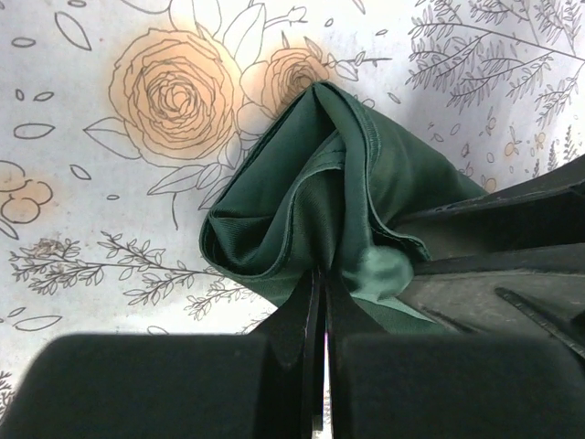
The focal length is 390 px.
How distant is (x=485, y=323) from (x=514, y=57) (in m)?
0.143

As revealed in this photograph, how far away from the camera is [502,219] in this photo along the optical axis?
15.0 cm

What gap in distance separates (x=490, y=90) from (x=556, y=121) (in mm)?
78

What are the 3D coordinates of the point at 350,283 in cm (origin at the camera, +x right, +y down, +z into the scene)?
(1.9, 2.1, 12.9)

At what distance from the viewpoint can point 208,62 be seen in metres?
0.125

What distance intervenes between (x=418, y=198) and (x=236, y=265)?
7.6cm

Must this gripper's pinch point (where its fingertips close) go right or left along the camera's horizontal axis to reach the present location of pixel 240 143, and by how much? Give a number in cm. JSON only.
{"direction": "left", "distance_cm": 2.9}

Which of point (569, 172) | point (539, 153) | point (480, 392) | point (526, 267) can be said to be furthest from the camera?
point (539, 153)

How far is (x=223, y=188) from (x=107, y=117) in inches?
1.63

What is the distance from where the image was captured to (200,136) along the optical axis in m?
0.131

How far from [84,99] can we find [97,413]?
0.103m

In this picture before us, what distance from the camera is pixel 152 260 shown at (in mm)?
137

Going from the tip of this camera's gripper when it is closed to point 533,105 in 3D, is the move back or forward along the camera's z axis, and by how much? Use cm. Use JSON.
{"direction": "forward", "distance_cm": 6.9}

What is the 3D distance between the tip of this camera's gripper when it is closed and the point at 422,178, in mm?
54

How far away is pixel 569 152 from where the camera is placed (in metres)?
0.255

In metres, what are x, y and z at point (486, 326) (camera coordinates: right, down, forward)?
(0.073, 0.040, 0.140)

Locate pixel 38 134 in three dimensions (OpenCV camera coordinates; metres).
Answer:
(-0.067, -0.022, 0.110)

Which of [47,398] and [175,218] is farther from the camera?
[175,218]

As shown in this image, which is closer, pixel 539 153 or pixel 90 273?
pixel 90 273

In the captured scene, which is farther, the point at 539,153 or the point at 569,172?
the point at 539,153

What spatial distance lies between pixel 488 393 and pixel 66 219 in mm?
122

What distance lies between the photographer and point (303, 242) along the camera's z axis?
130mm

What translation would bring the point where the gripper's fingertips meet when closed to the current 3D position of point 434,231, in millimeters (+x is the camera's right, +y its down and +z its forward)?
(45, -15, 5)

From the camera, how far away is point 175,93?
123 mm

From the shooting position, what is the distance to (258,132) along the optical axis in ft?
0.460

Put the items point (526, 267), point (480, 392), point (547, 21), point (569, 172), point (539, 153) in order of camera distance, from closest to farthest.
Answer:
point (480, 392) → point (526, 267) → point (569, 172) → point (547, 21) → point (539, 153)

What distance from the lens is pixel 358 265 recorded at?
0.127 metres
